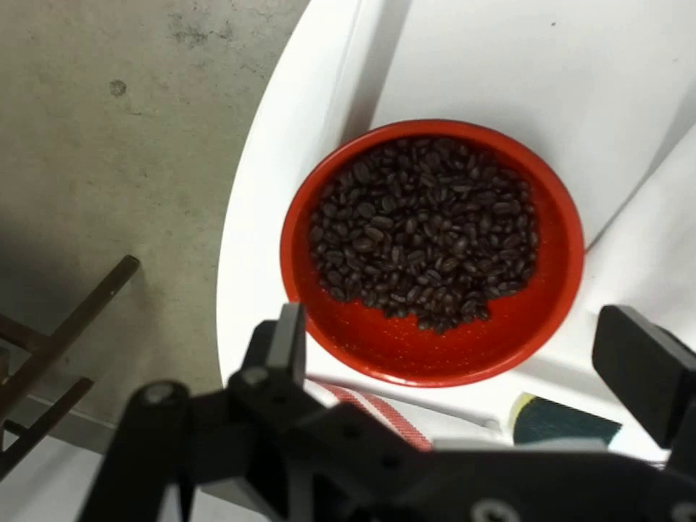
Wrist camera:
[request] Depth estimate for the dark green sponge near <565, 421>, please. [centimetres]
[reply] Somewhere near 37.0 cm.
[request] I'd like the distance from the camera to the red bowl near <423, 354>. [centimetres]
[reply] About 33.5 cm.
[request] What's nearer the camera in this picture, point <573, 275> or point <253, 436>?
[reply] Point <253, 436> sits closer.
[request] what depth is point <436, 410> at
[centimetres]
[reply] It's roughly 39.1 cm from the lens.
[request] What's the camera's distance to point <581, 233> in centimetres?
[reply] Roughly 26.7 cm from the viewpoint.
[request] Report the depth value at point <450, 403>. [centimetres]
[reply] About 38.6 cm from the camera.
